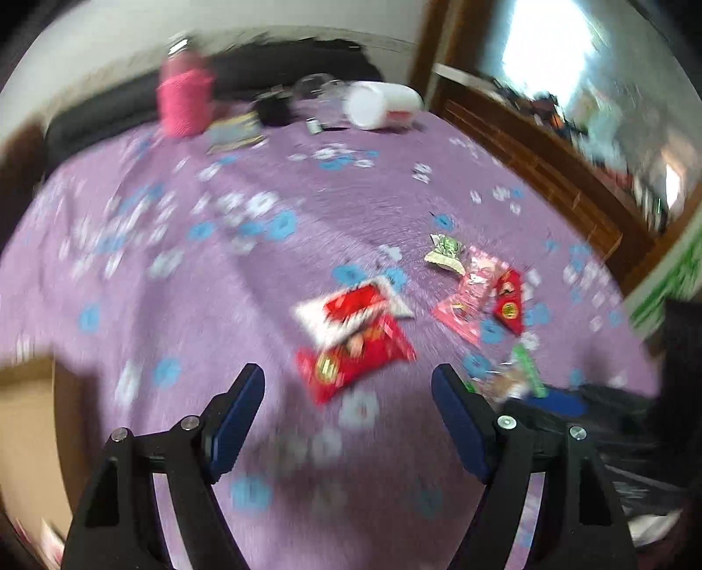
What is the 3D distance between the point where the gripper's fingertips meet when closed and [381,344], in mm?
37

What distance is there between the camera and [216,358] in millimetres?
149

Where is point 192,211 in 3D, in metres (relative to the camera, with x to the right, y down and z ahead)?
(-0.147, -0.078, 0.216)

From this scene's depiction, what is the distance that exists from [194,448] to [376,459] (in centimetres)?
10.4

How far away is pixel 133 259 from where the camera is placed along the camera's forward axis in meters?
0.175

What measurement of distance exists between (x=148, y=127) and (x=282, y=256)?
1.541 feet

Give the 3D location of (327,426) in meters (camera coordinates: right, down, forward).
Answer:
(-0.012, 0.074, 0.139)

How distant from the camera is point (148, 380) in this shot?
0.129m

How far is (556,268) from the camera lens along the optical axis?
0.850ft

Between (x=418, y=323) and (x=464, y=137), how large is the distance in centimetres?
47.8

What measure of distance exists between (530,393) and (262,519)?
17.9 centimetres

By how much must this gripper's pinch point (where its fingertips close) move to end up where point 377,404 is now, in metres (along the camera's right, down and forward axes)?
(0.017, 0.030, 0.020)

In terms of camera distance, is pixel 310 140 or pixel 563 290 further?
pixel 310 140

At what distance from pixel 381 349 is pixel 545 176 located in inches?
38.29

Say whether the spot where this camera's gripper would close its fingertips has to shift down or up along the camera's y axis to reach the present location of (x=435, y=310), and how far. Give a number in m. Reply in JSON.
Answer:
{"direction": "up", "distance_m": 0.024}

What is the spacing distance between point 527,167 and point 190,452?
3.647 ft

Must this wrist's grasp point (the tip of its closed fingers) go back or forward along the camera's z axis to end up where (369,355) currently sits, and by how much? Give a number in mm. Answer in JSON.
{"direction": "forward", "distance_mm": 24}

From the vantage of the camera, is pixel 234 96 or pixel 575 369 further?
pixel 234 96

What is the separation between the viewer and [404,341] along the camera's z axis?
169mm

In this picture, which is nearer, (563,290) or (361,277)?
(361,277)

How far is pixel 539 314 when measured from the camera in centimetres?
21.1

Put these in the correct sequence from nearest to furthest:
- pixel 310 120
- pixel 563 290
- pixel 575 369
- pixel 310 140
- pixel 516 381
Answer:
pixel 516 381 < pixel 575 369 < pixel 563 290 < pixel 310 140 < pixel 310 120

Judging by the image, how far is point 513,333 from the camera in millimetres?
195

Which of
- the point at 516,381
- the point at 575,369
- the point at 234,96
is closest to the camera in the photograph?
the point at 516,381

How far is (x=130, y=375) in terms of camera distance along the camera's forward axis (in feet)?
0.414

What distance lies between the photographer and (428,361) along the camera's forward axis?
171 millimetres

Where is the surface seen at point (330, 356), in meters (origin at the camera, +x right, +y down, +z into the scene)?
(-0.010, 0.035, 0.151)
